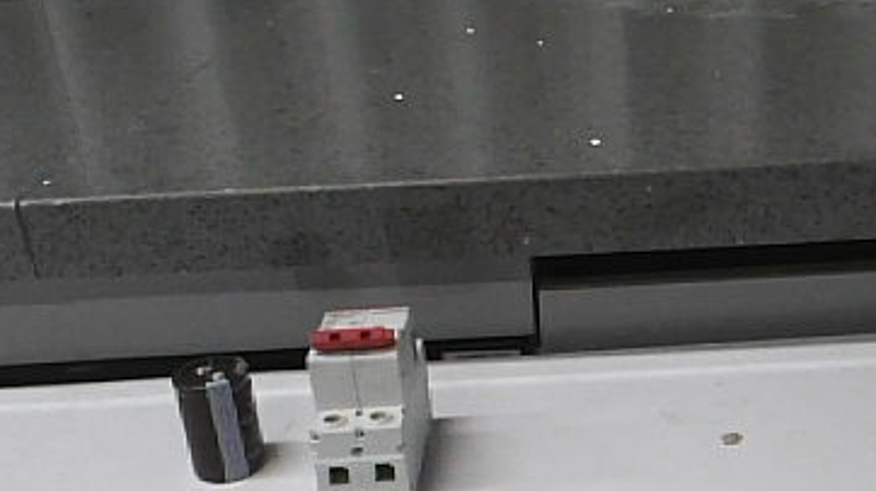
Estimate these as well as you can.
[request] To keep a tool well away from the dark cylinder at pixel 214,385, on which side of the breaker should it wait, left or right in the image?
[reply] right
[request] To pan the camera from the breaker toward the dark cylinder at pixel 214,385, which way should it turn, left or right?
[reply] left
